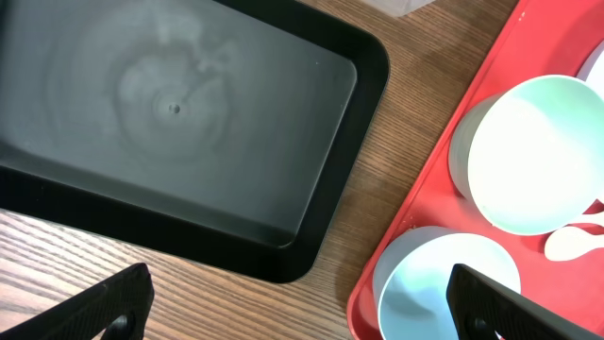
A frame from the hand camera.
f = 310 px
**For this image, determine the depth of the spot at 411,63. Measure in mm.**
About 247 mm.

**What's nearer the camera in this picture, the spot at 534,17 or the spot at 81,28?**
the spot at 81,28

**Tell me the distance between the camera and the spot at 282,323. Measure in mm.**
280 mm or so.

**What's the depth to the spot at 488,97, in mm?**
About 255 mm from the camera.

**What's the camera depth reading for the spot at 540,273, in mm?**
302 mm or so.

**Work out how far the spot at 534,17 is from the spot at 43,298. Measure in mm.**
465 mm or so.

